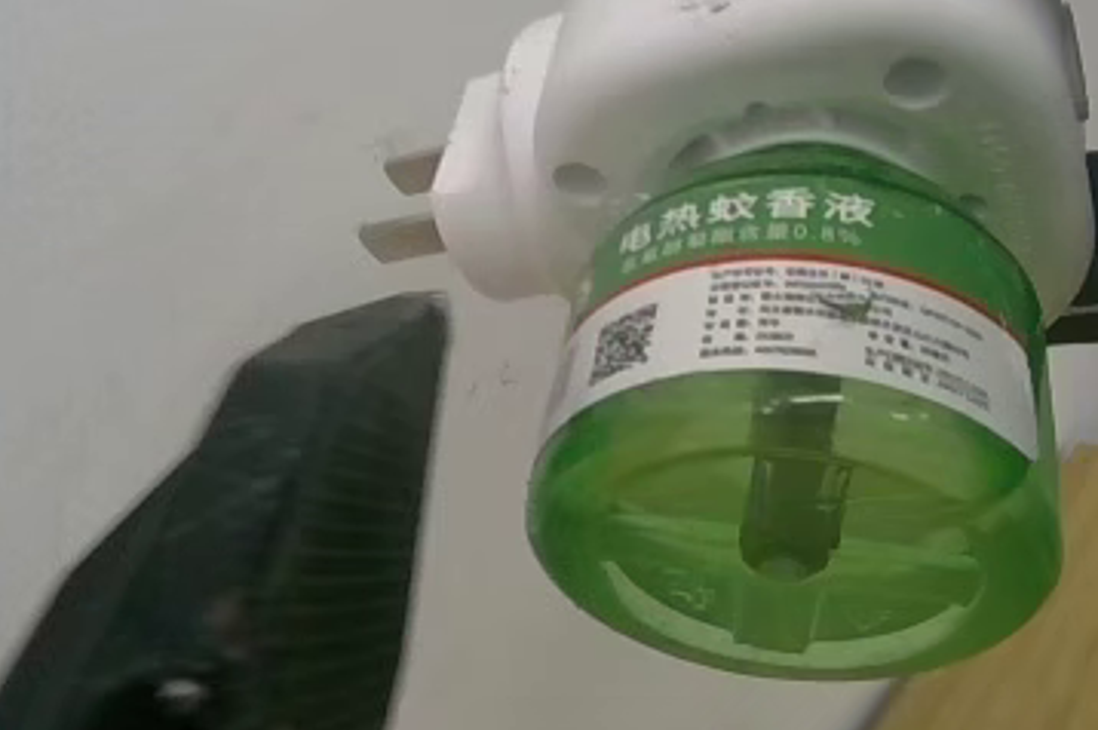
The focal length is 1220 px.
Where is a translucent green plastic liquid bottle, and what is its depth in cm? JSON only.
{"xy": [798, 458], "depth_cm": 8.5}
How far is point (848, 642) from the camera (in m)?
0.102
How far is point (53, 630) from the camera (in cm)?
6.3
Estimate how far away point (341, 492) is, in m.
0.072
